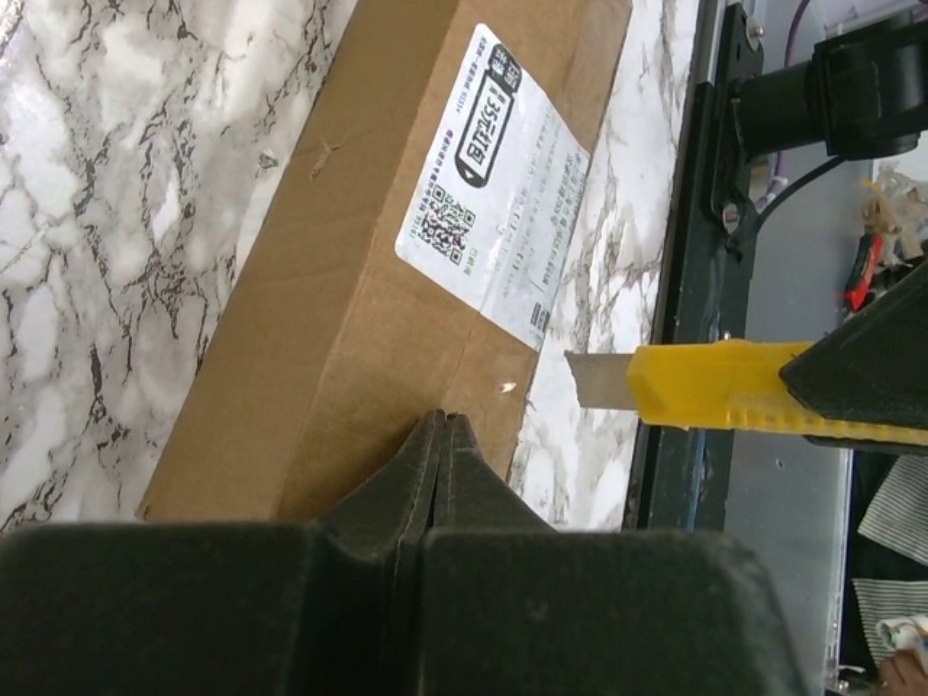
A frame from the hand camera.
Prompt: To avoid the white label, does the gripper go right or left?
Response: Left.

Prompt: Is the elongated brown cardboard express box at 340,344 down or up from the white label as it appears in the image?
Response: Down.

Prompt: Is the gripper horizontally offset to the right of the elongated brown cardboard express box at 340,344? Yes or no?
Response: Yes.

